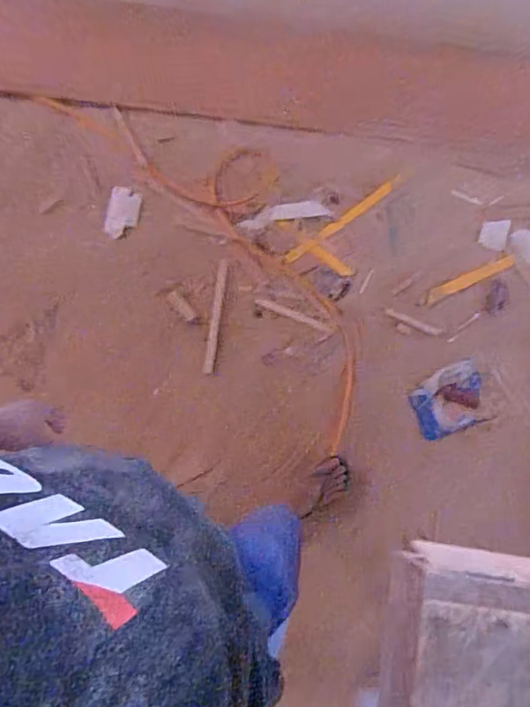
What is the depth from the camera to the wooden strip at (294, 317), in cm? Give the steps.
Edge pixels: (254, 299), (333, 331)
Actual span parallel to the image plane ≈ 25.6 cm
Span in pixels = √((333 - 254)² + (331 - 299)²) = 85 px
Focal length ≈ 530 px
Depth = focal length × actual span / span in pixels = 530 × 25.6 / 85 = 159.6 cm
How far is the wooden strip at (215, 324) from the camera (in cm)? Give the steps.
Edge pixels: (224, 259), (208, 375)
Actual span parallel to the image plane ≈ 35.4 cm
Span in pixels = √((224 - 208)² + (375 - 259)²) = 117 px
Depth = focal length × actual span / span in pixels = 530 × 35.4 / 117 = 160.4 cm
